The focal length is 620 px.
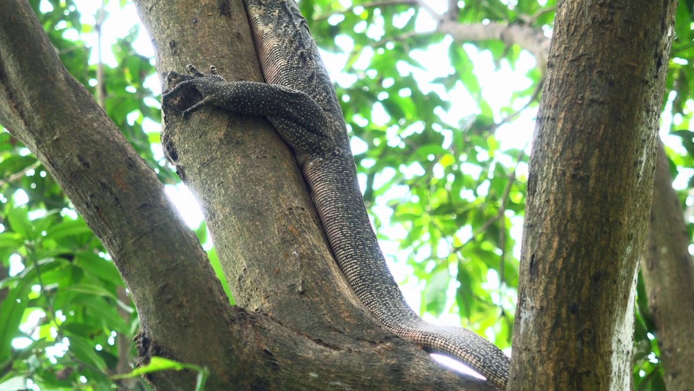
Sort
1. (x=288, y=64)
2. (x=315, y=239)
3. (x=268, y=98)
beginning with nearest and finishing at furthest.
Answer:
1. (x=315, y=239)
2. (x=268, y=98)
3. (x=288, y=64)

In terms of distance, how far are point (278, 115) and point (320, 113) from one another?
1.76ft

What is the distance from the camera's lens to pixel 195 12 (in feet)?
11.0

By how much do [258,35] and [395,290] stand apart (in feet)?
7.78

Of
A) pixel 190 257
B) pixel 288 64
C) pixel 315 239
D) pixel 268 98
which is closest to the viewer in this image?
pixel 190 257

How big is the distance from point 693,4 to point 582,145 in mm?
3574

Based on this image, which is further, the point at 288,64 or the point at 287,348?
the point at 288,64

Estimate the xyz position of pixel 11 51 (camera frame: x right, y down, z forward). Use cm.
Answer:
(-109, -47, 202)

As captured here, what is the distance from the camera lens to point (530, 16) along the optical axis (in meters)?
6.60

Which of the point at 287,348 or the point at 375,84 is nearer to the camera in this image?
the point at 287,348

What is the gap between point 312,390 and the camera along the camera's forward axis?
2.06 m

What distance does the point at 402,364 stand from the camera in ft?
7.33

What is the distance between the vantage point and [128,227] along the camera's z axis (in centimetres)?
188

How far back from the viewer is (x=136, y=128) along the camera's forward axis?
577 centimetres

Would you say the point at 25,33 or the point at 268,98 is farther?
the point at 268,98

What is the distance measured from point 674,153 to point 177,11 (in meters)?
7.06

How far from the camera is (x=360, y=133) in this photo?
254 inches

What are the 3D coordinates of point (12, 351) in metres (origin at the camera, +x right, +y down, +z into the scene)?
(-1.45, 0.67, 2.68)

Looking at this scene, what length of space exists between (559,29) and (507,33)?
3645 millimetres

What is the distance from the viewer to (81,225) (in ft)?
11.8

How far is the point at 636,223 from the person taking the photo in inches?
79.2

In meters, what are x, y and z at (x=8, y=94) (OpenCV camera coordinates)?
(-1.14, -0.34, 2.09)

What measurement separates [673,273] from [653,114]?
2432 mm
